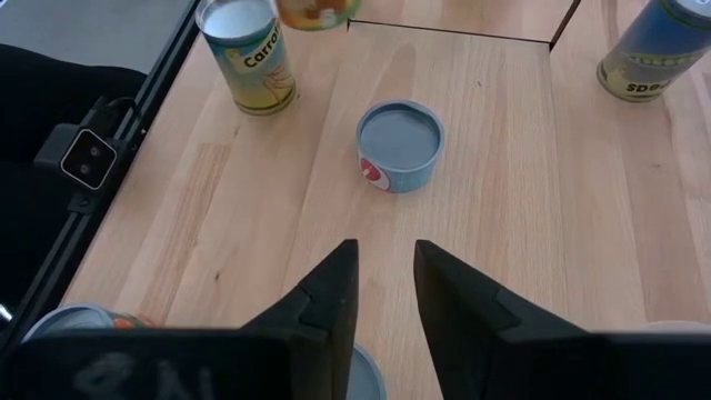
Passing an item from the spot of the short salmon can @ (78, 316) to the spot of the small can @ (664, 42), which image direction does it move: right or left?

right

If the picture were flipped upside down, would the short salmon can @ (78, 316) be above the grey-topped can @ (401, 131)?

yes

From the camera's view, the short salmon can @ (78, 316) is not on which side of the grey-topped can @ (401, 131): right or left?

right

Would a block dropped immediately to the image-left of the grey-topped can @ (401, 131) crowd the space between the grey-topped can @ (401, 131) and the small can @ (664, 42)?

no

